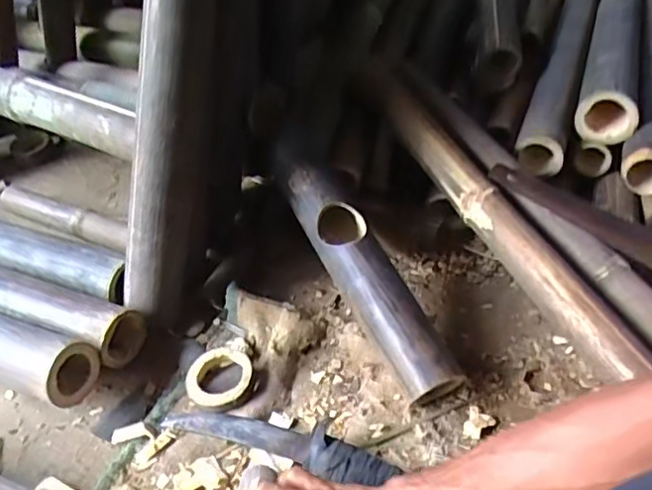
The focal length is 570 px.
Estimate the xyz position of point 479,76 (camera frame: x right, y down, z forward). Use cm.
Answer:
(26.8, -29.4, 100.1)

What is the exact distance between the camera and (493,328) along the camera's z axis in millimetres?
727

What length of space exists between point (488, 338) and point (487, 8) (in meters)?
0.73

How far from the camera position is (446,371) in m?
0.59

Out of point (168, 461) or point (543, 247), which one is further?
point (543, 247)

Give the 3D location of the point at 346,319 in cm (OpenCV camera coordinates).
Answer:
(2.6, 9.6, 73.4)

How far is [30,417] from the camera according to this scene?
2.151 ft

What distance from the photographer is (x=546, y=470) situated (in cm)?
37.9

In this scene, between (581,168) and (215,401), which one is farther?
(581,168)

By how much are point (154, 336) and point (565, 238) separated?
52.3 centimetres

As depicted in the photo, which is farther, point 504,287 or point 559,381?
point 504,287

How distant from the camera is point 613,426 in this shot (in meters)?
0.36

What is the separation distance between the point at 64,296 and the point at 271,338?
0.26 meters

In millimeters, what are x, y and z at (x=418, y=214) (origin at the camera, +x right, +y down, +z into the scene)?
(133, -43, 822)

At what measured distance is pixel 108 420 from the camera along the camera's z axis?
64.2 centimetres

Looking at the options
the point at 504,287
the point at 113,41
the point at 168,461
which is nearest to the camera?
the point at 168,461

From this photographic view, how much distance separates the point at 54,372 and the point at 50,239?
0.25 metres

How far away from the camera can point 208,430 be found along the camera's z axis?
0.63 metres

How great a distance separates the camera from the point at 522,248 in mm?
677

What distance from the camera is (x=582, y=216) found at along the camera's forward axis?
0.70 m

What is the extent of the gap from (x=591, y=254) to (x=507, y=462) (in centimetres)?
36.1

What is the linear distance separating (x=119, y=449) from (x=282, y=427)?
0.18 m

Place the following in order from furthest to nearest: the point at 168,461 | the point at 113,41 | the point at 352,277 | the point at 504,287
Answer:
the point at 113,41 → the point at 504,287 → the point at 352,277 → the point at 168,461
